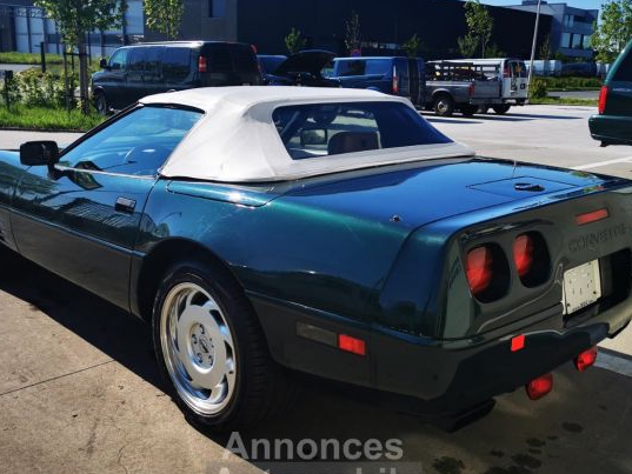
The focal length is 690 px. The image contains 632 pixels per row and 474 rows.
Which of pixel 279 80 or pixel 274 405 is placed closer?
pixel 274 405

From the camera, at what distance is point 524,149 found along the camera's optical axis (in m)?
13.4

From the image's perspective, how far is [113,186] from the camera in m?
3.30

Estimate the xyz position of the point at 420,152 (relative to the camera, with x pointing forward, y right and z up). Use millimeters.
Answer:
(3479, 525, 424)

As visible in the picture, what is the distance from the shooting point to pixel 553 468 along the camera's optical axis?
8.73ft

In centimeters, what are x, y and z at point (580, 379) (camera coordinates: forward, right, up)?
(344, 131, -71)

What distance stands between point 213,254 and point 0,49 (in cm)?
7678

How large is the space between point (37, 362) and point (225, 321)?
1373 mm

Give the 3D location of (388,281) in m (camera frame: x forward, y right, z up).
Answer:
(2.16, 0.23, -0.14)

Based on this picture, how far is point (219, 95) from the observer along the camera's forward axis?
3.33m

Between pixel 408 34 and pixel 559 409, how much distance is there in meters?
53.2

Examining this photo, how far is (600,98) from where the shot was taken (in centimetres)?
997

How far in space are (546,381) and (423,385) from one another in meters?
0.71

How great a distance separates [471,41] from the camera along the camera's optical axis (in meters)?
49.3

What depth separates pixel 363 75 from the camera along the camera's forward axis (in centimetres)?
1992

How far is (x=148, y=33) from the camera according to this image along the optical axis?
159ft

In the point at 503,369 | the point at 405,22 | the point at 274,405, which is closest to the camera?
the point at 503,369

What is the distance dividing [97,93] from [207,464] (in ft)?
53.5

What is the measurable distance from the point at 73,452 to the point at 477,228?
178cm

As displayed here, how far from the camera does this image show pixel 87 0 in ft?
61.9

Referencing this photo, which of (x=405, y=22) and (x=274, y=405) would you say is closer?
(x=274, y=405)

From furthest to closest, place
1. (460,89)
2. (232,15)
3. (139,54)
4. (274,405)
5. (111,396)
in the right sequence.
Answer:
(232,15) → (460,89) → (139,54) → (111,396) → (274,405)

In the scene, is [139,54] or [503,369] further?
[139,54]
